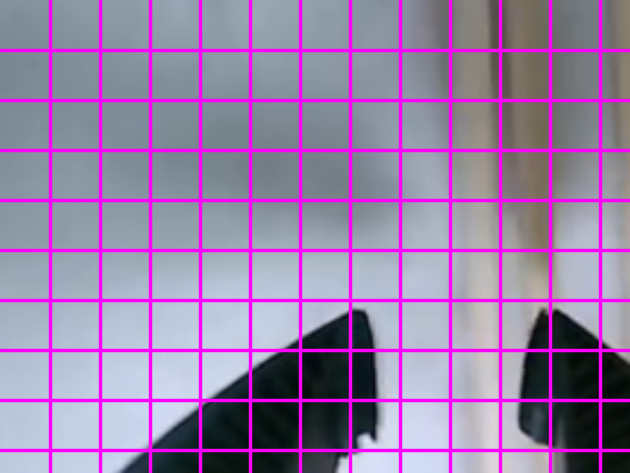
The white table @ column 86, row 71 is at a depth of 14.6 cm.
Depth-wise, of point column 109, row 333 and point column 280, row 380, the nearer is point column 280, row 380.
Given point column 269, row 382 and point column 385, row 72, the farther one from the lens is point column 385, row 72.
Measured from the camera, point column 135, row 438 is 15.7 cm away.
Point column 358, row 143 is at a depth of 14.9 cm.
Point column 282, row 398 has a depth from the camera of 11.6 cm.
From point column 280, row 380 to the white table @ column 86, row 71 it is 6.1 cm.
